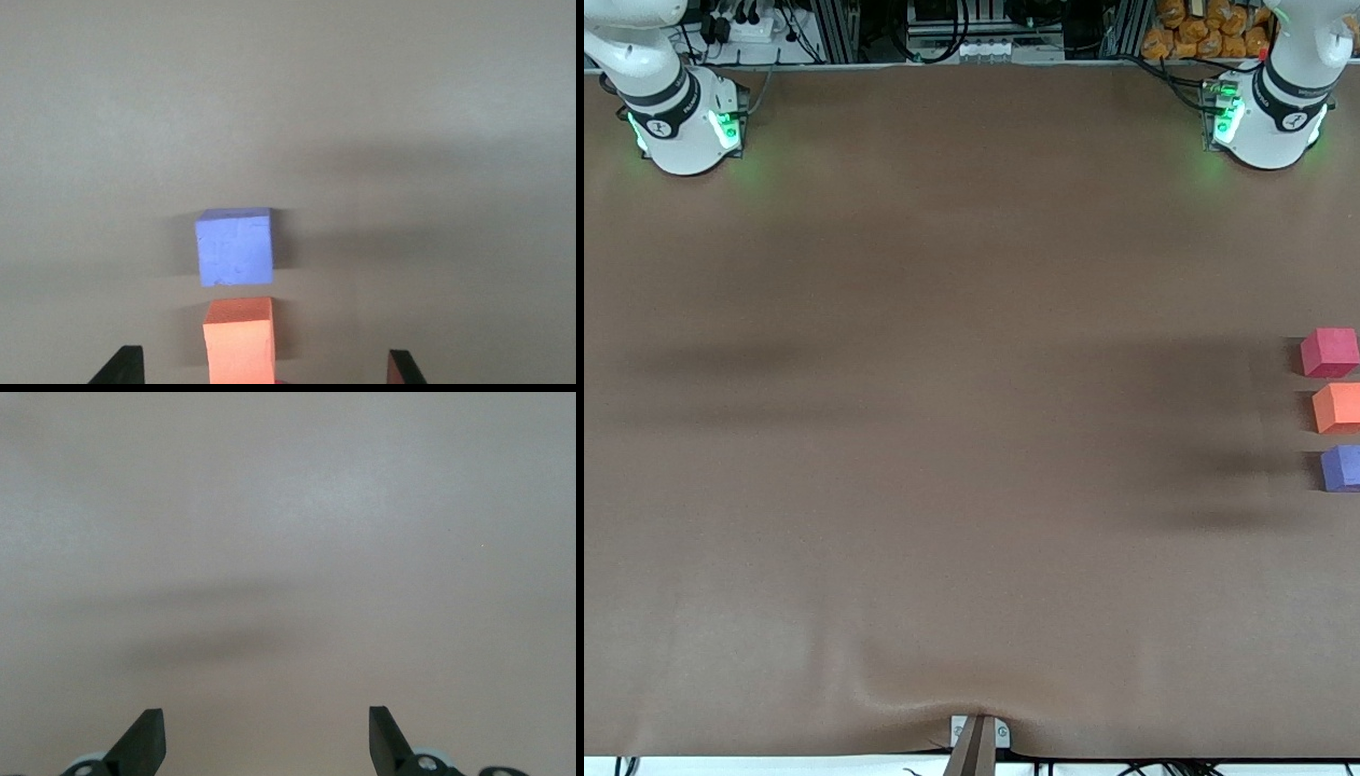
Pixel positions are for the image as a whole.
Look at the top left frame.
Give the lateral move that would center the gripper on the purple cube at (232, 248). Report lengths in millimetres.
Left by 41 mm
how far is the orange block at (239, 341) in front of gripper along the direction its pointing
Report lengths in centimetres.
Around 19.7 cm
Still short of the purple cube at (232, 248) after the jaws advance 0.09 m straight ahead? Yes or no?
Yes
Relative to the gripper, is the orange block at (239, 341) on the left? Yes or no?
Yes
